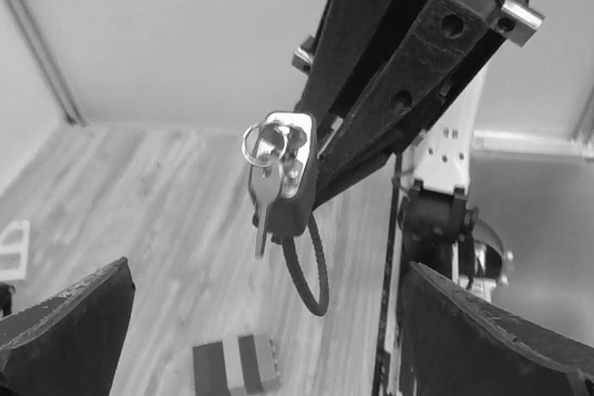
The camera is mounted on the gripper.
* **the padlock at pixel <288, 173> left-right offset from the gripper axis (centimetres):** right 0.6
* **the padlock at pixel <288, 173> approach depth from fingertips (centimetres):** 1.9
